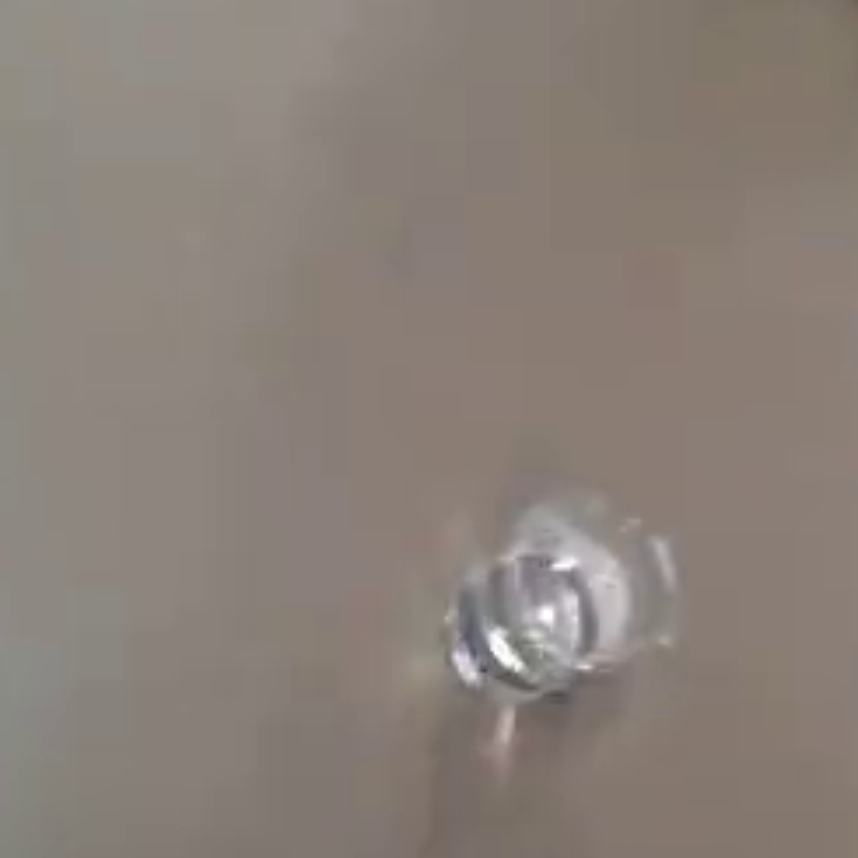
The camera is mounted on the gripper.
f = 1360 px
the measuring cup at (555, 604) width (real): 5 cm
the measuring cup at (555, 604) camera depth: 42 cm
